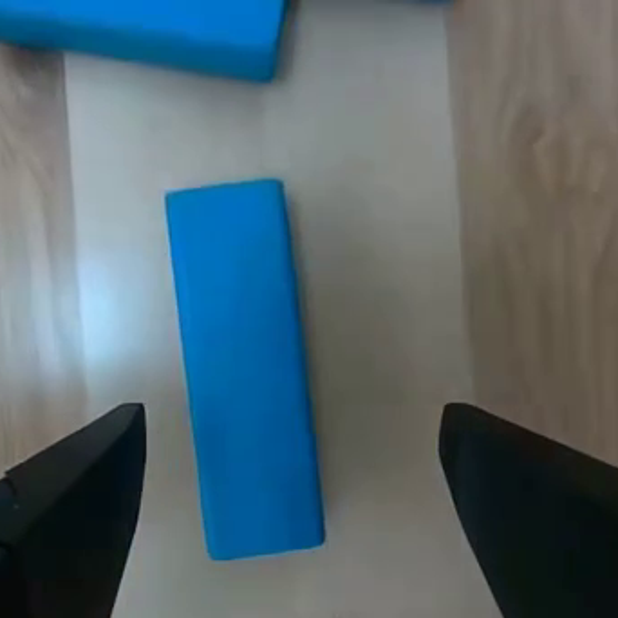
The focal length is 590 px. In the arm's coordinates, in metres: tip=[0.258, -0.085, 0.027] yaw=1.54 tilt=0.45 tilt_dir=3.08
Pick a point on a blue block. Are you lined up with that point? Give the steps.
Blue block: pixel (235, 279)
Spot straight below the gripper: (280, 427)
Gap right in the image ~ -0.009 m
Gap up in the image ~ 0.032 m
Image right, in the arm's axes = (cos(yaw), sin(yaw)) = (cos(1.54), sin(1.54)) = (0.031, 1.000)
Image up, in the arm's axes = (-sin(yaw), cos(yaw)) = (-1.000, 0.031)
Move = gap right * image right + gap up * image up = -0.009 * (0.031, 1.000) + 0.032 * (-1.000, 0.031) = (-0.032, -0.008) m
Target = tip + move = (0.258, -0.085) + (-0.032, -0.008) = (0.226, -0.093) m
Length of the move = sqrt((-0.032)**2 + (-0.008)**2) = 0.033 m
Lined up (within 0.02 m)? 0.033 >= 0.02, so no
